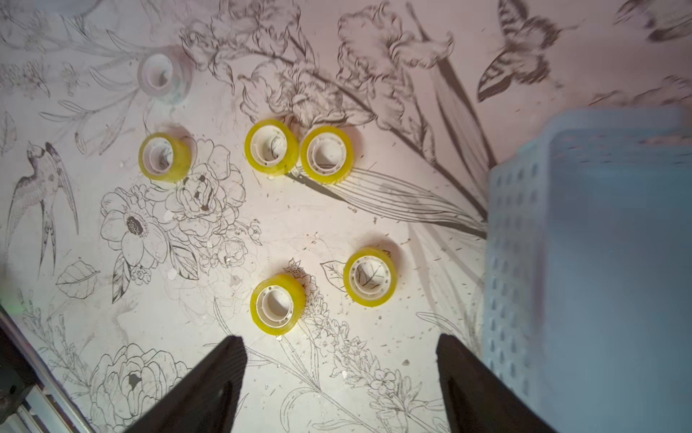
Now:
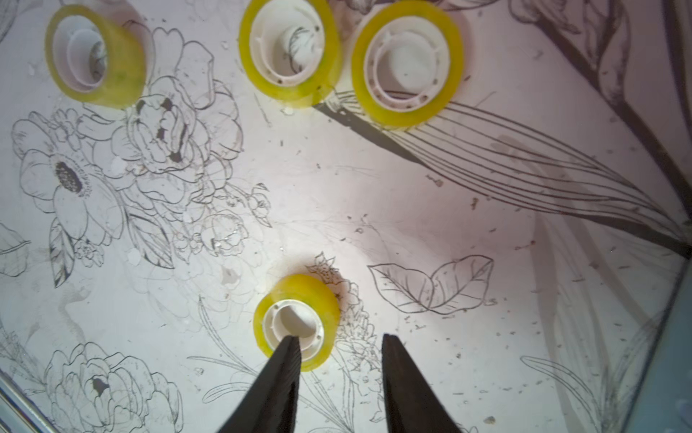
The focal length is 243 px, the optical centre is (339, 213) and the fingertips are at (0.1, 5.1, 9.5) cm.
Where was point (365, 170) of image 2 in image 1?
[314, 207]
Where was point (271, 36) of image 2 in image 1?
[261, 142]
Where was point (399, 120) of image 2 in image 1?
[329, 179]
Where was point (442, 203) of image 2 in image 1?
[357, 221]
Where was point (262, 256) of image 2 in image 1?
[256, 264]
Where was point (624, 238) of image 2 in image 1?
[454, 232]
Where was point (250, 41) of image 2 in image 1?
[250, 145]
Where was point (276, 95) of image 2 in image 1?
[264, 171]
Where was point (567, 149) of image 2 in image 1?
[416, 187]
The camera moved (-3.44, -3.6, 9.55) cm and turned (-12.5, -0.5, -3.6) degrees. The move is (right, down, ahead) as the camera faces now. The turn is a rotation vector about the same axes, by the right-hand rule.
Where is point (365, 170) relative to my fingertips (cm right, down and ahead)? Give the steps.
In image 1: (314, 207)
Lens distortion: small
Corrected for the turn = (314, 207) rotated by (12.5, 0.5, 3.6) degrees = (318, 151)
Disparity in x = 318 − 365 = -47 px
Pixels from centre = 318 − 339 = -21 px
Depth = (focal length × move right − pixels from centre × move ahead) ÷ disparity = (243 × (-3.44) − (-21) × 9.55) ÷ (-47) = (-835.92 − (-200.55)) ÷ (-47) = -635.37 ÷ (-47) = 13.5 cm
Right of the camera ≈ 1.4 cm
Down from the camera ≈ -2.2 cm
From the fingertips = (right, down, depth) − fingertips = (1.4, -2.2, 13.5) − (0.1, 5.1, 9.5) = (1.3, -7.3, 4.0) cm
Between the fingers? no
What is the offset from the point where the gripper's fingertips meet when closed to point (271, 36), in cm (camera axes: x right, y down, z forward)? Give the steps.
In image 1: (261, 142)
Lens distortion: small
Corrected for the turn = (261, 142) rotated by (12.5, 0.5, 3.6) degrees = (263, 74)
Disparity in y = 74 − 36 = 38 px
Pixels from centre = 74 − 213 = -139 px
Depth = (focal length × move down − pixels from centre × move ahead) ÷ disparity = (243 × (-3.6) − (-139) × 9.55) ÷ 38 = (-874.8 − (-1327.45)) ÷ 38 = 452.65 ÷ 38 = 11.9 cm
Right of the camera ≈ -3.4 cm
Down from the camera ≈ -8.0 cm
From the fingertips = (right, down, depth) − fingertips = (-3.4, -8.0, 11.9) − (0.1, 5.1, 9.5) = (-3.5, -13.1, 2.4) cm
Between the fingers? no
